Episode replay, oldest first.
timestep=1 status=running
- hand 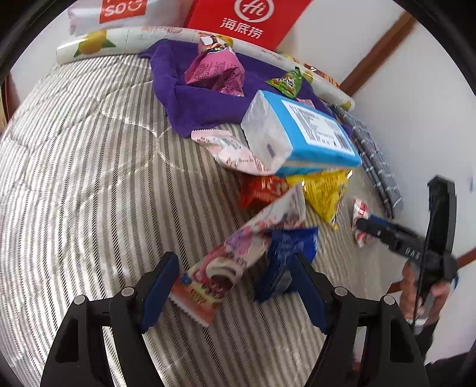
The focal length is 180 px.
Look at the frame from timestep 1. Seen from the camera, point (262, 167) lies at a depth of 0.169 m.
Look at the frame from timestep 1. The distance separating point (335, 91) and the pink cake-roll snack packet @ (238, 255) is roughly 0.601 m.
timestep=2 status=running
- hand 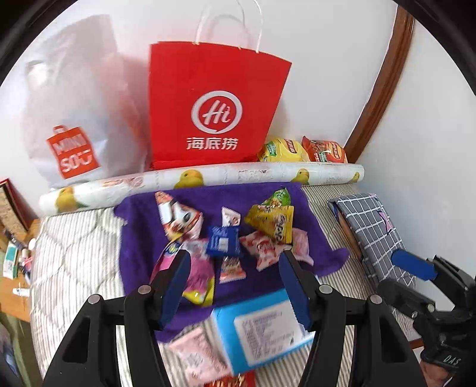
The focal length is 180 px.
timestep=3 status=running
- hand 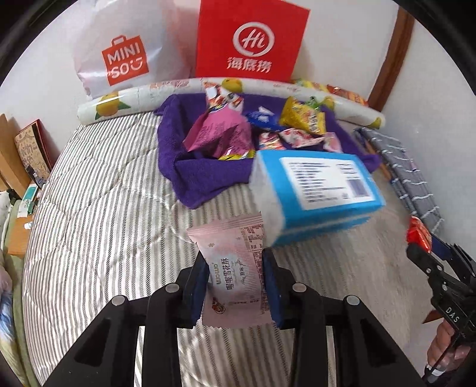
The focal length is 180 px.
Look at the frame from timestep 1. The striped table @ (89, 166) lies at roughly 0.117 m from the camera.
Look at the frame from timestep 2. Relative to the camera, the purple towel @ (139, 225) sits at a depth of 0.260 m.
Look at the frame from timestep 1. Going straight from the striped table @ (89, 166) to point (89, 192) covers 0.026 m.
